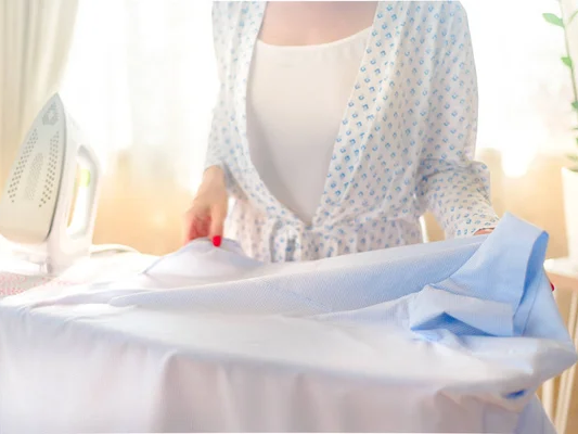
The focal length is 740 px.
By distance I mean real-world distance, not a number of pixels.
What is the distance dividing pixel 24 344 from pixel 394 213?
1.78 ft

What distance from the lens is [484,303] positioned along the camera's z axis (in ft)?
2.36

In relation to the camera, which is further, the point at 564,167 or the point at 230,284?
the point at 564,167

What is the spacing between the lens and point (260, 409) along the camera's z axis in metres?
0.66

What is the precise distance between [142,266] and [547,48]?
1118 millimetres

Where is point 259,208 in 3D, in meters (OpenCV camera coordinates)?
(-0.05, -0.01, 1.15)

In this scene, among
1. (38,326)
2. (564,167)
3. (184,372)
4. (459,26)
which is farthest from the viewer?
(564,167)

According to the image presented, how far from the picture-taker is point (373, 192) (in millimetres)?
1069

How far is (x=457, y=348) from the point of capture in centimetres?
69

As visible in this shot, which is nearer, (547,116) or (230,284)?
(230,284)

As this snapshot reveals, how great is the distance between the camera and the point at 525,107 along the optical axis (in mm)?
1767

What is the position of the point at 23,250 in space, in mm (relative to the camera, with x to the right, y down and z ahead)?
(-401, 50, 1114)

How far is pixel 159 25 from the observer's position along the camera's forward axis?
6.14 ft

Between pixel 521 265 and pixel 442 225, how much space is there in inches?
11.7

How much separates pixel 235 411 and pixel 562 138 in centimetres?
136

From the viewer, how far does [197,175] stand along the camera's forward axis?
6.36ft

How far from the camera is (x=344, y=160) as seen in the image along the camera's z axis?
3.40ft

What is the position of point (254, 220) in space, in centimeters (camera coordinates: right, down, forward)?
(-6, 1, 118)

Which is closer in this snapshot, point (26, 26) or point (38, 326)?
point (38, 326)

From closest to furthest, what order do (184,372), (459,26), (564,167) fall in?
(184,372) → (459,26) → (564,167)

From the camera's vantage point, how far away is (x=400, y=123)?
1.05 m

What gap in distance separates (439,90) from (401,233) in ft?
0.71

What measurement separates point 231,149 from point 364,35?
0.28 m
